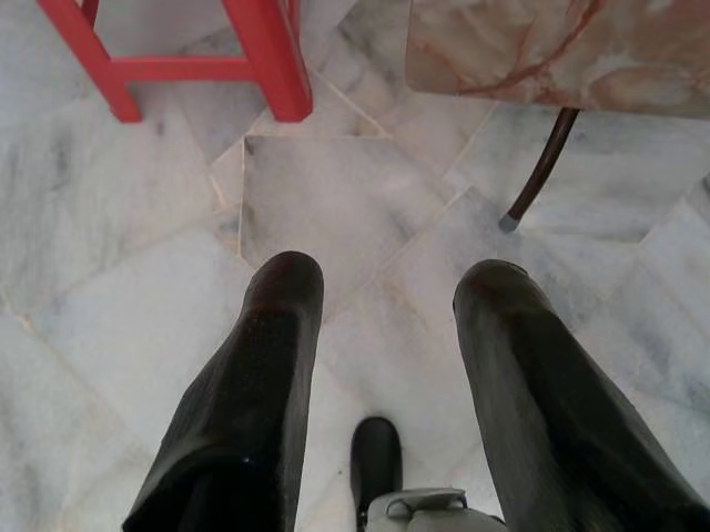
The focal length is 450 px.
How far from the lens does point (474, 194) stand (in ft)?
2.363

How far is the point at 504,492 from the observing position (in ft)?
0.246

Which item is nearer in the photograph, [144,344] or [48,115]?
[144,344]

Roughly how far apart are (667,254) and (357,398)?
1.734 feet

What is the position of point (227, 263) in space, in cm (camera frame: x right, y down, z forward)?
(-20.6, -0.1, 70.0)

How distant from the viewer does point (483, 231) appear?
0.705 meters

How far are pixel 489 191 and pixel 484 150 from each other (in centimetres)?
7.2

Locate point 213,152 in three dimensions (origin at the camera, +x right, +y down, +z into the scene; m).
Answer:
(-0.244, -0.187, 0.748)

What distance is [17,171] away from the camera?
2.464 feet

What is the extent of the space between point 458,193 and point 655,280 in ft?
1.077

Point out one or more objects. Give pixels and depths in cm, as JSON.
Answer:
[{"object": "marble floor", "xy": [132, 323], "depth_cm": 68.3}]

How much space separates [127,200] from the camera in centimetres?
73.1

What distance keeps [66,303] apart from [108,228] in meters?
0.131

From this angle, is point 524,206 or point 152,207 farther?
point 152,207

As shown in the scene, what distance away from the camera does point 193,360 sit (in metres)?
0.669

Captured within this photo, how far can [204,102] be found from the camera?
2.531 feet

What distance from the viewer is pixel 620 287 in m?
0.684

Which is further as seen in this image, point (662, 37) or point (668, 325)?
point (668, 325)
